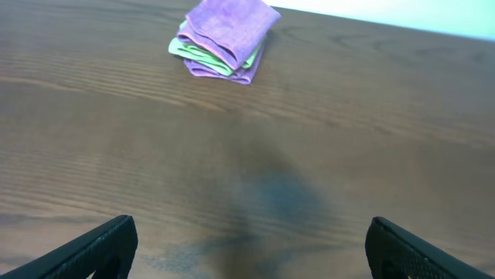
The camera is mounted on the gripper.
To center the gripper on the cloth at (227, 25), go left or right?
[A] right [B] left
Answer: [B] left
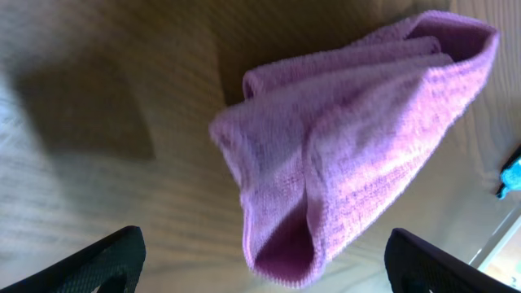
To center the gripper on the cloth at (328, 138), go left or right?
[A] left [B] right
Answer: [B] right
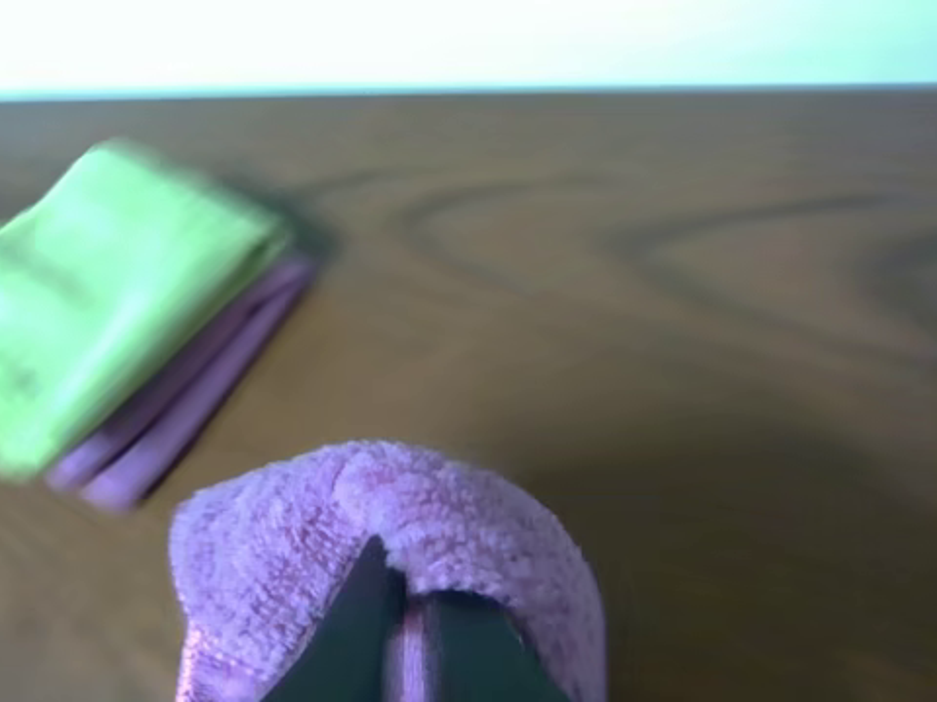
To center the gripper on the cloth at (61, 301), go left or right?
[A] right [B] left
Answer: [B] left
